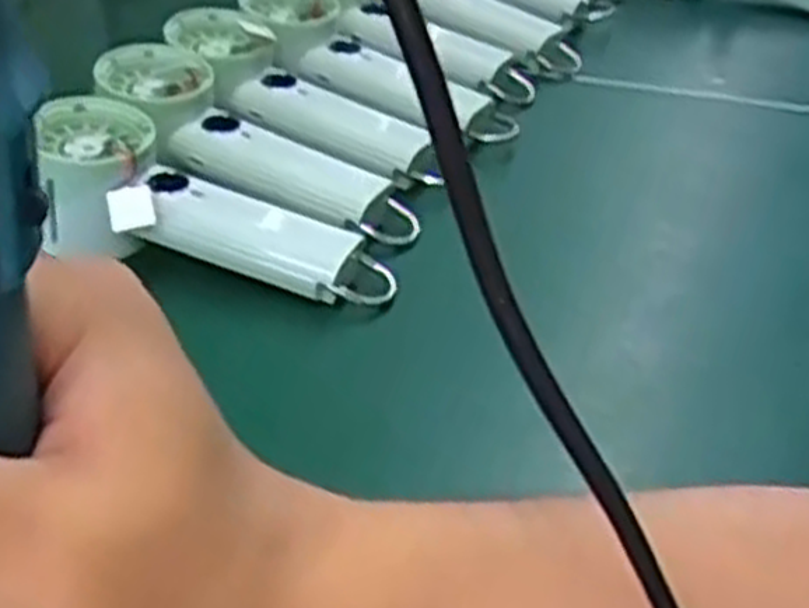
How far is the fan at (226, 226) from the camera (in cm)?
54.9
